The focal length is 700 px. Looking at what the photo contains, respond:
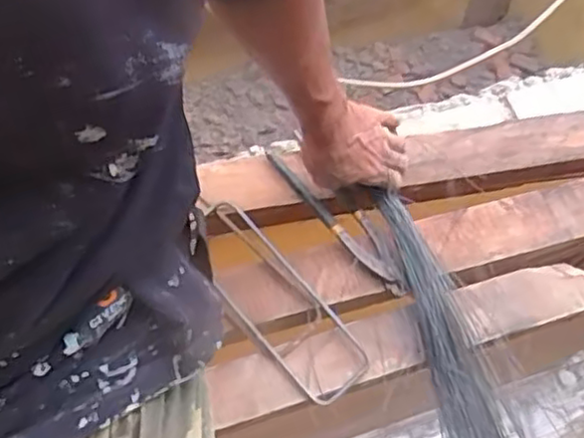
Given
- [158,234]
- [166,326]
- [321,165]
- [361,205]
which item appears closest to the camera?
[158,234]

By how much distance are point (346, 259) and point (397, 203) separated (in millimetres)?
81

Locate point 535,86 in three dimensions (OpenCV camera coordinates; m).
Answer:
(0.435, -0.238, 1.252)

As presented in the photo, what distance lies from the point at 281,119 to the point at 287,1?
263 millimetres

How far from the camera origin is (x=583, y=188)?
828mm

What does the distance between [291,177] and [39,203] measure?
519 mm

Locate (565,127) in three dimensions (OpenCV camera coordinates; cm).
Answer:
(32.7, -10.9, 84.0)

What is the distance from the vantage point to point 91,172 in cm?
28.4

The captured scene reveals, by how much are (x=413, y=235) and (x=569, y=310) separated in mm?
197

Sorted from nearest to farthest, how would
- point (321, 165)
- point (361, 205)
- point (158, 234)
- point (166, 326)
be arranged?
point (158, 234), point (166, 326), point (321, 165), point (361, 205)

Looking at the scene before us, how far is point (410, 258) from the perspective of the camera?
29.06 inches

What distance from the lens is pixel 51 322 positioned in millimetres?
355

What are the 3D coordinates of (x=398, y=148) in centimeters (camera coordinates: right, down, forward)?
(11.2, -7.4, 73.6)

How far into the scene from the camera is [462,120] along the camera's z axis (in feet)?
4.05

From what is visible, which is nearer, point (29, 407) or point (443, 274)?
point (29, 407)

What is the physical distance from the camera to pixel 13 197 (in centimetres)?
26.9

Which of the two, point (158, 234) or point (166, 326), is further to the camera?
point (166, 326)

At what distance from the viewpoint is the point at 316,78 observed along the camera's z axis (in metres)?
0.59

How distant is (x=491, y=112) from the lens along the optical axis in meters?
1.25

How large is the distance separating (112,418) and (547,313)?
506mm

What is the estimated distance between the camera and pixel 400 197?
749mm

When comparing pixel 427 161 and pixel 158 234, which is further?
pixel 427 161

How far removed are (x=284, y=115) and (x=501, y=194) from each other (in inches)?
10.54
